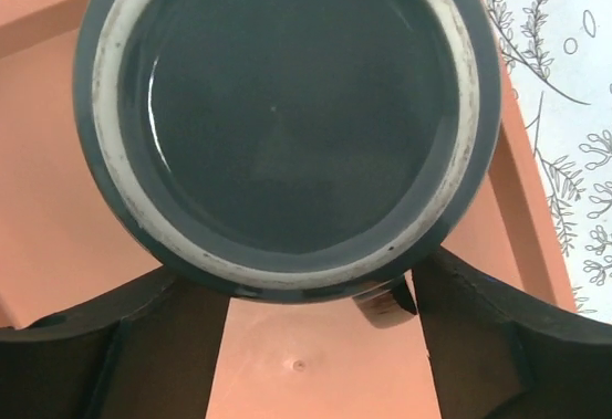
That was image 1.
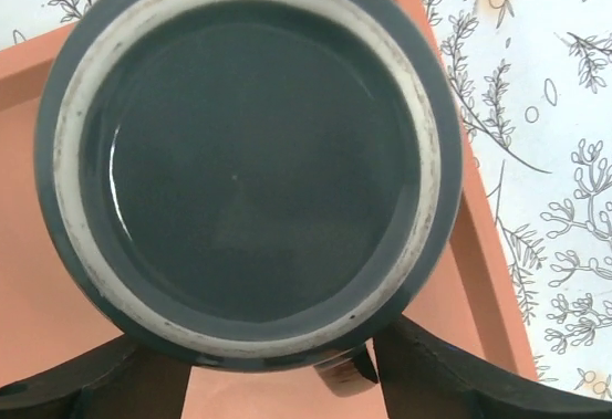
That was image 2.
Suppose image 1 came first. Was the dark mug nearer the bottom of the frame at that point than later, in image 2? no
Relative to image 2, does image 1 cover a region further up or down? down
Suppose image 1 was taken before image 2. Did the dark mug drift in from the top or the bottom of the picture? the top
